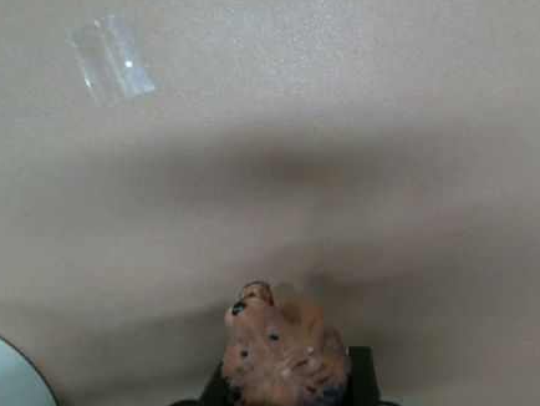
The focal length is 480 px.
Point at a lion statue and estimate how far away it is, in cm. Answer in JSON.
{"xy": [284, 375], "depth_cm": 12.5}
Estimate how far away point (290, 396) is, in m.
0.124
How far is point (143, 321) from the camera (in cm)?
19.5
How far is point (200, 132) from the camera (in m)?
0.182
